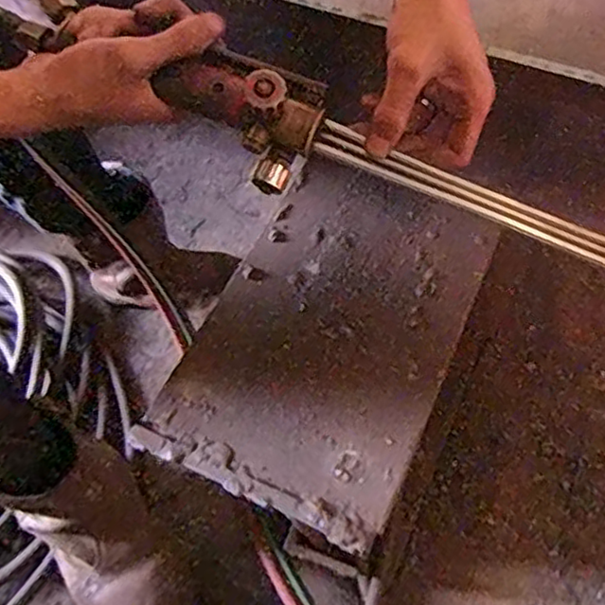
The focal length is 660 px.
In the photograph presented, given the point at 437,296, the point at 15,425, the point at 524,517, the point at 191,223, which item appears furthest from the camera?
the point at 191,223

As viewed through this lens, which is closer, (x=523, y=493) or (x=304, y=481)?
(x=304, y=481)

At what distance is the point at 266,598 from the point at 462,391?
34.1 centimetres

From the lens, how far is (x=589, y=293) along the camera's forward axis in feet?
2.982

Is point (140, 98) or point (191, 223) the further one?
point (191, 223)

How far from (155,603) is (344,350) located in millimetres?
421

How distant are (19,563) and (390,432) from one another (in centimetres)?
59.2

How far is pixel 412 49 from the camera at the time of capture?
0.368 metres

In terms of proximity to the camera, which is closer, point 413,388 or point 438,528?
point 413,388

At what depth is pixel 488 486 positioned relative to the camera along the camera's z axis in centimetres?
85.7

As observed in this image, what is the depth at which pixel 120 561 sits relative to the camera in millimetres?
794

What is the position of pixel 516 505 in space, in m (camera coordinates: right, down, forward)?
(0.271, 0.249, 0.843)

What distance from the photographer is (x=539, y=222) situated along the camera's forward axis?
395 mm

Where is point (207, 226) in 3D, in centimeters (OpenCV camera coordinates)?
(-14.9, -12.7, 107.9)

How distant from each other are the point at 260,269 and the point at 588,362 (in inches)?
21.31

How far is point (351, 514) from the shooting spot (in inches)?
18.96

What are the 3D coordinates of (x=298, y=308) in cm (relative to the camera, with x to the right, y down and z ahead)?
(-0.1, 0.2, 55.8)

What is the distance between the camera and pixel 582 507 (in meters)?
0.825

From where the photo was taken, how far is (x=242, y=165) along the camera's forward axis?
1132mm

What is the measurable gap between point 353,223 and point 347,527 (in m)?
0.248

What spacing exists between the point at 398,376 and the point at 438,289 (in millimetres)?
82

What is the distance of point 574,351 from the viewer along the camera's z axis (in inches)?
35.24

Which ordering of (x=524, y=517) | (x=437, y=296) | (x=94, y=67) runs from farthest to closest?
(x=524, y=517), (x=437, y=296), (x=94, y=67)
